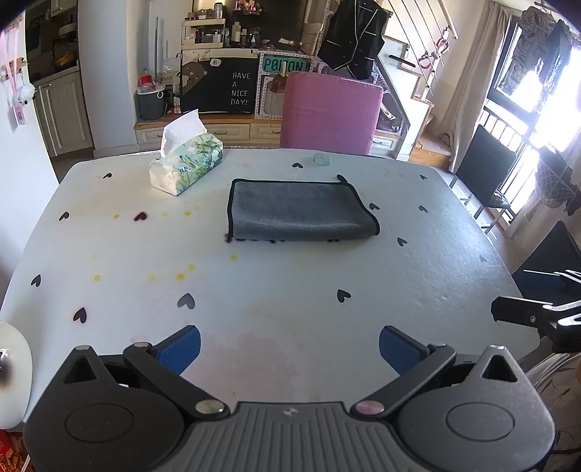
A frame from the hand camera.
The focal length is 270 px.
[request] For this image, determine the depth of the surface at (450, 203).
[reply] 27.4 inches from the camera.
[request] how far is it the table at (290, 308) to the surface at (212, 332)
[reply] About 4.9 inches, straight-line.
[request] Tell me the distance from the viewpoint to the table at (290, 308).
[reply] That's 16.3 inches.
